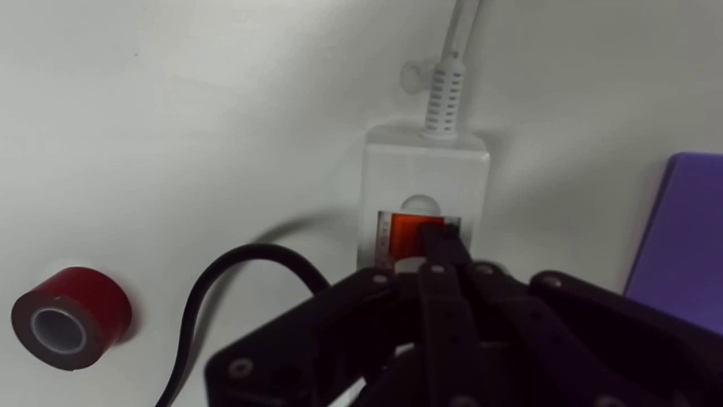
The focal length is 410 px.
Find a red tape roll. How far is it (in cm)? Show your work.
Position in the image: (74, 314)
Endpoints: (40, 284), (105, 350)
Size in pixels = sqrt((105 - 40)^2 + (350 - 284)^2) = 93 px
Physical size ≈ 4.7 cm
Depth = focal length * physical size / size in pixels = 410 * 4.7 / 93 = 20.7 cm
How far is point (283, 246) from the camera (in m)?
0.21
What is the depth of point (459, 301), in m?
0.10
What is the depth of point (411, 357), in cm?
9.2
